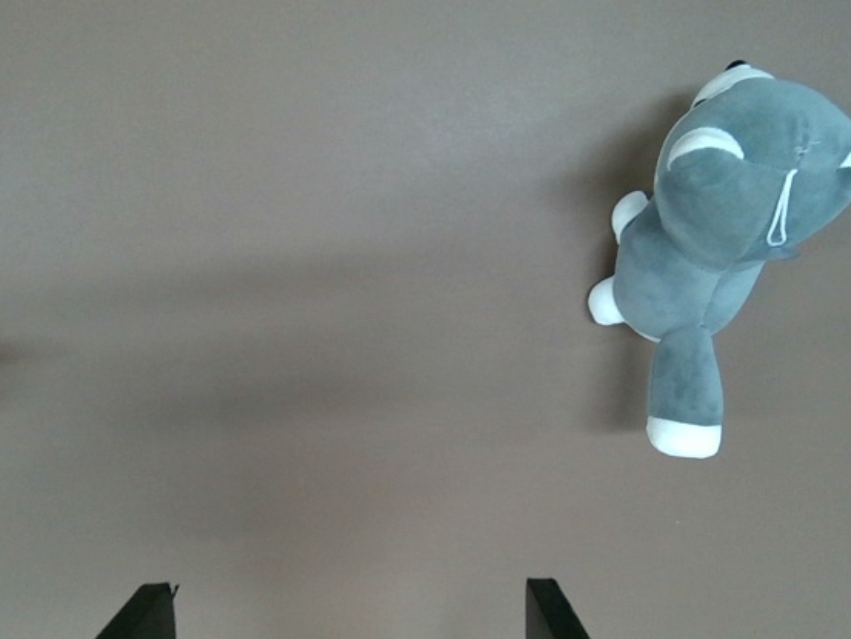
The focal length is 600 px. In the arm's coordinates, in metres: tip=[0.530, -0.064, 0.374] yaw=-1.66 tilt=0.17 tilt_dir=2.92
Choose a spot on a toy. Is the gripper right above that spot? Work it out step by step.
Toy: at (764, 160)
Spot straight below the gripper: (382, 318)
Error right in the picture ≈ 0.228 m
Error up in the picture ≈ 0.123 m
Picture right, in the arm's axes = (cos(yaw), sin(yaw)) = (cos(-1.66), sin(-1.66)) = (-0.089, -0.996)
Picture up, in the arm's axes = (-sin(yaw), cos(yaw)) = (0.996, -0.089)
Move = error right × picture right + error up × picture up = 0.228 × (-0.089, -0.996) + 0.123 × (0.996, -0.089) = (0.102, -0.238) m
Goal = tip + move = (0.530, -0.064) + (0.102, -0.238) = (0.632, -0.302) m
Distance to move = √(0.102² + (-0.238)²) = 0.259 m
Lined up (within 0.02 m)? 0.259 ≥ 0.02, so no
